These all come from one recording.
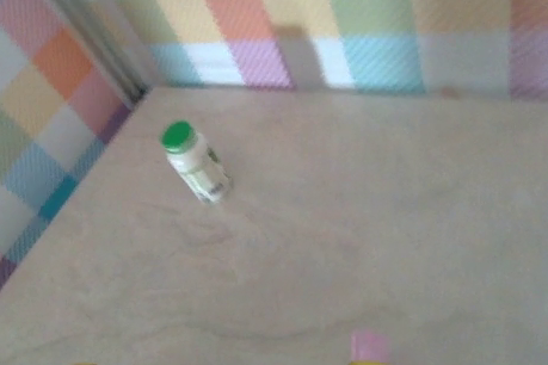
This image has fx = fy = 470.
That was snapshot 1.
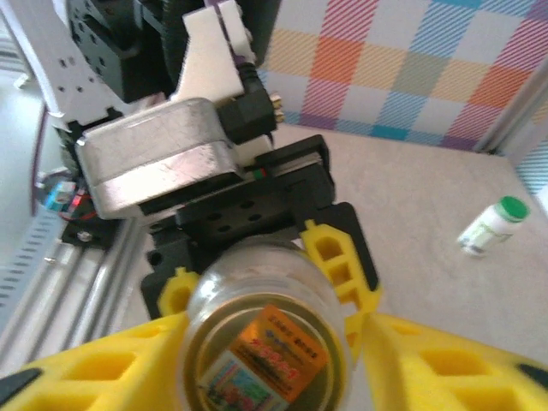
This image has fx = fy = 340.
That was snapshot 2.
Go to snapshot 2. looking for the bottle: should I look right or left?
Right.

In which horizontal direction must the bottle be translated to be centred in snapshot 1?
Right.

